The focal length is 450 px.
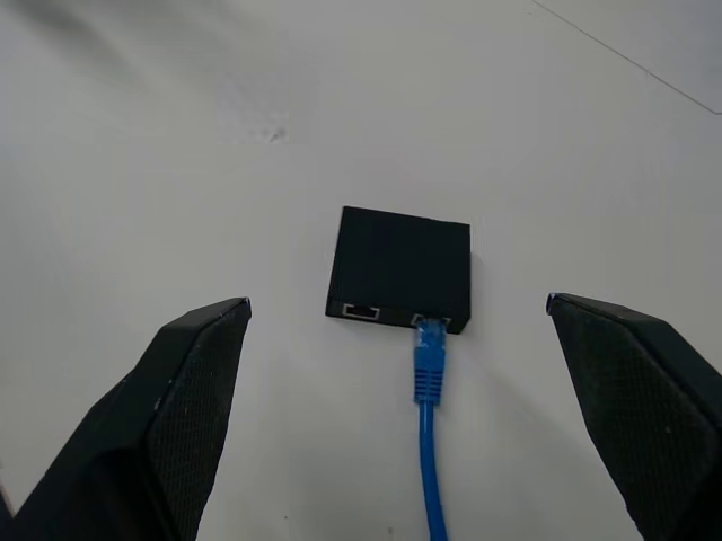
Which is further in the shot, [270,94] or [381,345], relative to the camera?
[270,94]

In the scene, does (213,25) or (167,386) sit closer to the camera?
(167,386)

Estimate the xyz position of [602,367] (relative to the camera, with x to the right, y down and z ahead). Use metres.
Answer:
(0.045, 0.018, 0.081)

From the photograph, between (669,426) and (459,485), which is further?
(459,485)

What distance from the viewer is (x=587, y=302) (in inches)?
3.65

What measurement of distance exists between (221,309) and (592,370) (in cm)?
7.4

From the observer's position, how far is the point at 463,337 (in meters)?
0.18

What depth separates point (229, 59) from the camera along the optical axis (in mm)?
257

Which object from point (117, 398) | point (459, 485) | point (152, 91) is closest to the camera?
point (117, 398)

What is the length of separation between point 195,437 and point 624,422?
0.230 feet

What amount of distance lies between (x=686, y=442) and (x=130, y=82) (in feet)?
0.91

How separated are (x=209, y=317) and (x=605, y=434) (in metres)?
0.08

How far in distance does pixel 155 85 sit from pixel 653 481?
269 millimetres

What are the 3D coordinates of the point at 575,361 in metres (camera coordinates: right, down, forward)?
(0.046, 0.019, 0.091)

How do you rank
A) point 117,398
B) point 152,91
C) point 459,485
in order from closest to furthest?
point 117,398 < point 459,485 < point 152,91

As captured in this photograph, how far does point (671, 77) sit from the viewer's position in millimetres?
291

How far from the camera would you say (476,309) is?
18.9 centimetres

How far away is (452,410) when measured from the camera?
6.49 inches

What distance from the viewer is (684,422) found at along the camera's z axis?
0.06m

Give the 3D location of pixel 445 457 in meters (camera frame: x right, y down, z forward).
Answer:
(0.032, 0.066, 0.155)

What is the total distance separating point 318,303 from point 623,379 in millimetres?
128

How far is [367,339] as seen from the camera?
18.1cm

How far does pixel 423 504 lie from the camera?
0.484ft
